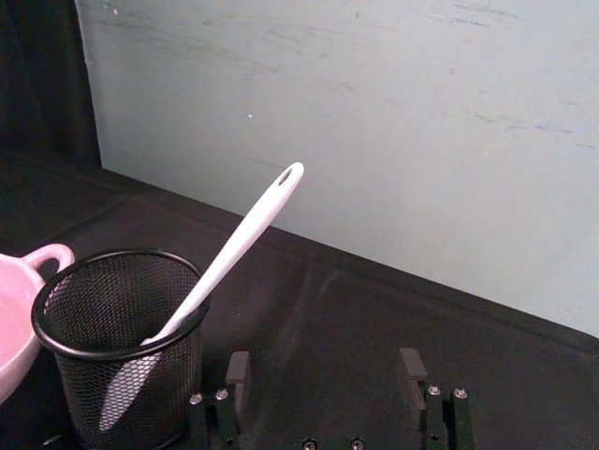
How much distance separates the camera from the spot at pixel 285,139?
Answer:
around 74.1 cm
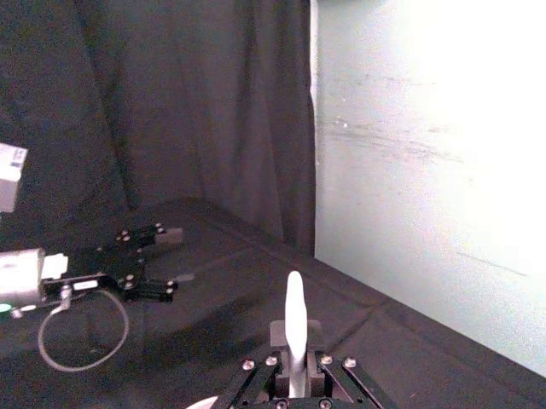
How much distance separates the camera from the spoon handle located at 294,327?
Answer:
around 13.7 cm
